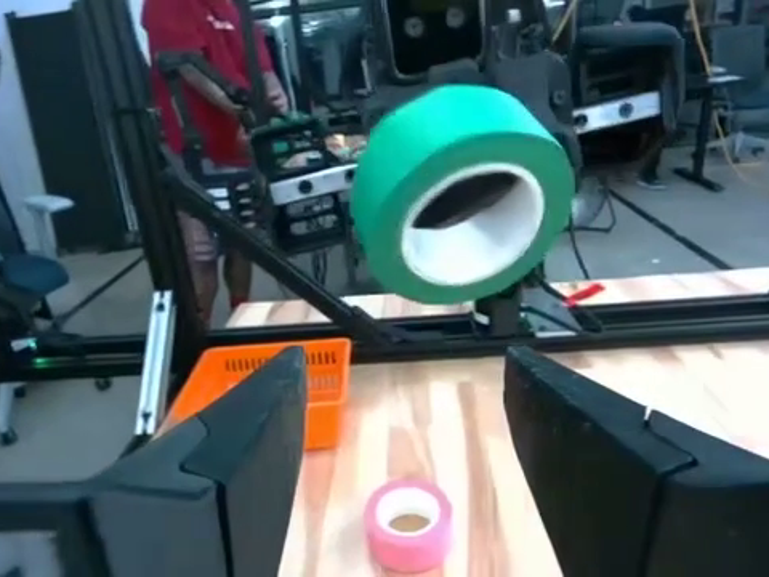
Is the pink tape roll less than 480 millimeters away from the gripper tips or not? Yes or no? yes
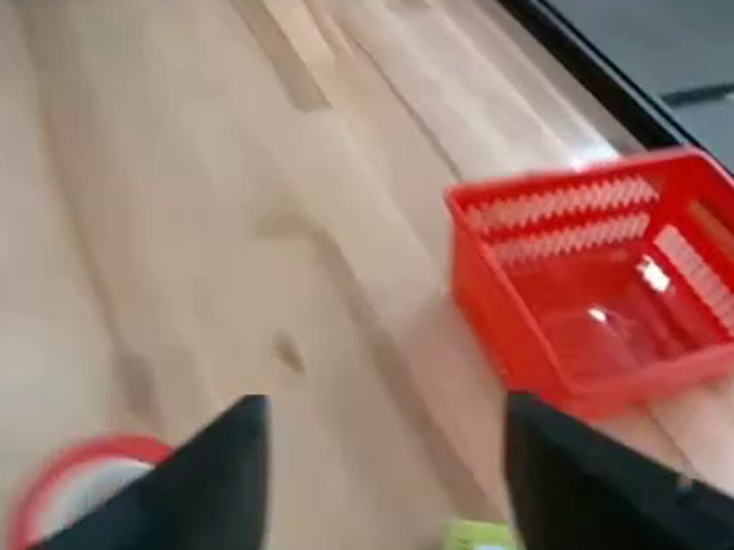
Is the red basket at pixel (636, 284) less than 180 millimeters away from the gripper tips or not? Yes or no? no
